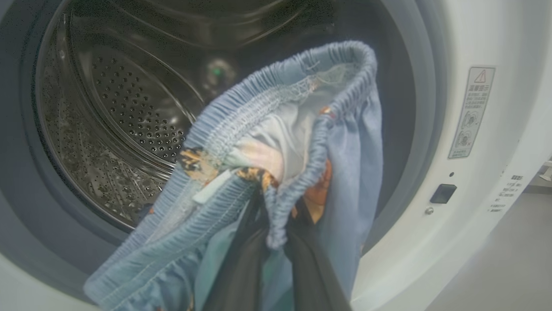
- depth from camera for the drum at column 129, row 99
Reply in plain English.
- The depth is 44.6 cm.
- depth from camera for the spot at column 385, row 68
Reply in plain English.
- The depth is 18.1 cm.
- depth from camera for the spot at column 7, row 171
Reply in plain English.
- The depth is 13.9 cm.
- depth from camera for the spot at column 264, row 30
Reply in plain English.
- The depth is 40.0 cm.
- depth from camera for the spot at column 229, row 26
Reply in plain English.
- The depth is 38.9 cm.
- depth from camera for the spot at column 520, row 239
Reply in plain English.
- The depth is 100.1 cm.
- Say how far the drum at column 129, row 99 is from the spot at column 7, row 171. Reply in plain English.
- Just about 34.6 cm.
